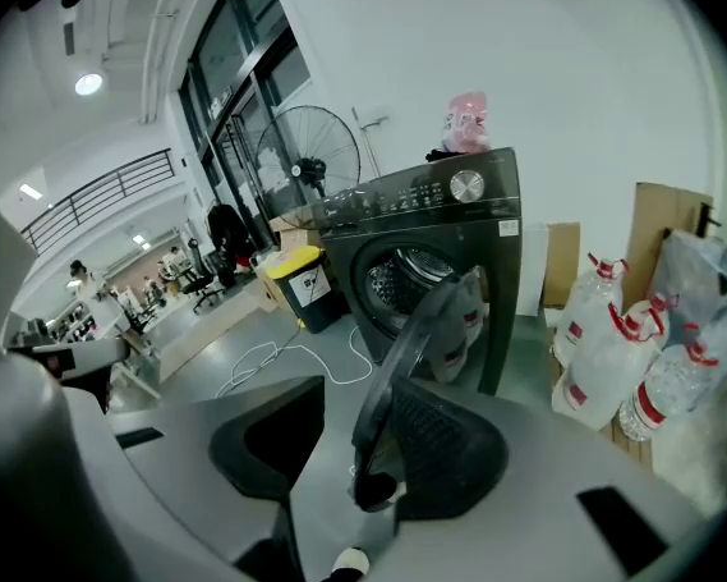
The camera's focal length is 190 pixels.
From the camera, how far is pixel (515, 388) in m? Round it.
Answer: 0.6 m
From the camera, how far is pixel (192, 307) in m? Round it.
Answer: 2.9 m
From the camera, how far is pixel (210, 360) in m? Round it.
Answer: 1.4 m
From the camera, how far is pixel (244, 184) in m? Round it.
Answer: 2.5 m
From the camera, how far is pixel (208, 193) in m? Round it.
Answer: 3.0 m
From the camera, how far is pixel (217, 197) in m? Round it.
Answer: 3.1 m
